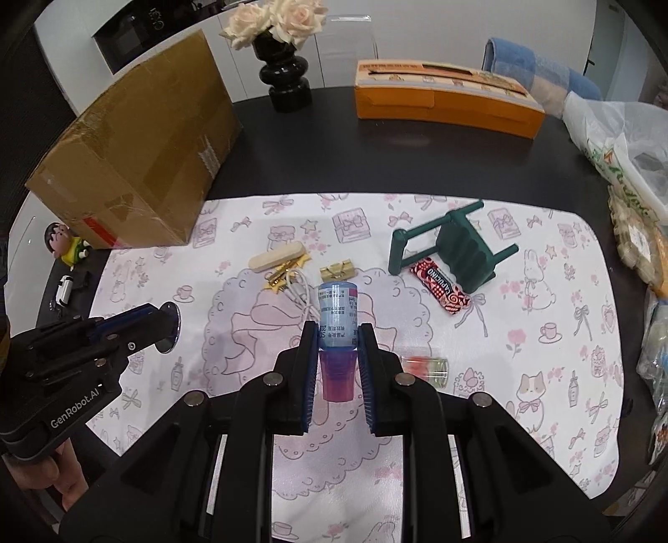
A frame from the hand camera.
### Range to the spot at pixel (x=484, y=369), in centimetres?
19.2 centimetres

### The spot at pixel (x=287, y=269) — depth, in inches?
10.3 inches

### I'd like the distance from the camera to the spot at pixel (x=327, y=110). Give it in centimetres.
40.8 centimetres

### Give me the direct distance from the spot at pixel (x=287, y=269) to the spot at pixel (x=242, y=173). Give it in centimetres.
19.1 centimetres

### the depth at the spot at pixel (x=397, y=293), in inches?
9.4 inches

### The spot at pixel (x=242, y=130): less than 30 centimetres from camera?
no

